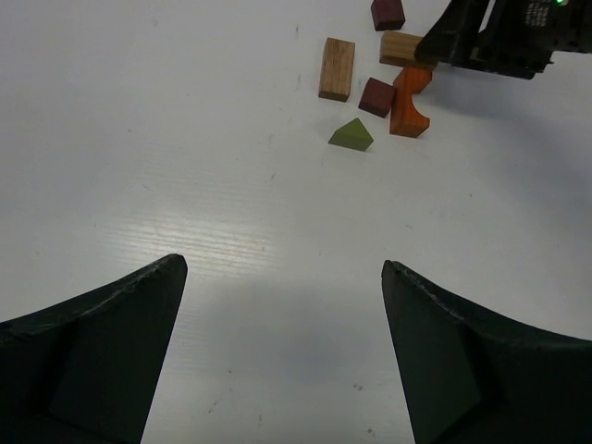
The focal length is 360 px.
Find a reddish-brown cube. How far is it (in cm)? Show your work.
Pixel: (379, 92)
Endpoints: (371, 113), (383, 82)
Apparent size = sqrt((383 - 371)**2 + (113 - 82)**2) = 33 px
True size ~ 3.3 cm
Depth = focal length * true size / apparent size = 360 * 3.3 / 33 = 36.0 cm
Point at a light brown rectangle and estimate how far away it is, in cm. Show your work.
Pixel: (338, 55)
Endpoints: (333, 99), (341, 40)
Apparent size = sqrt((341 - 333)**2 + (99 - 40)**2) = 60 px
True size ~ 6.1 cm
Depth = focal length * true size / apparent size = 360 * 6.1 / 60 = 36.6 cm
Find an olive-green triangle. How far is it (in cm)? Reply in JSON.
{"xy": [352, 136], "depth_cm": 33.8}
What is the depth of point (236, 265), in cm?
33.4
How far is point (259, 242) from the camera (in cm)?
34.0
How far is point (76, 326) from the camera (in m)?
0.08
